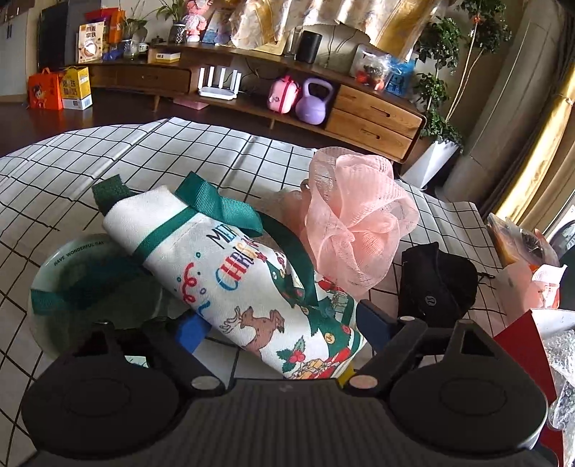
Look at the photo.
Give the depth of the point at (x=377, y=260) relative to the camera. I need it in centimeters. approx. 22.1 centimeters
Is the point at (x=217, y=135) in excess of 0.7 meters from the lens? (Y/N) N
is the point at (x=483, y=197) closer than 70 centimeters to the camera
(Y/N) N
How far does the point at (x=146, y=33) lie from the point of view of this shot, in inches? approx. 52.3 inches
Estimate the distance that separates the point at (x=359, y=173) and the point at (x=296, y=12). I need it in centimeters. approx. 154.8 centimeters
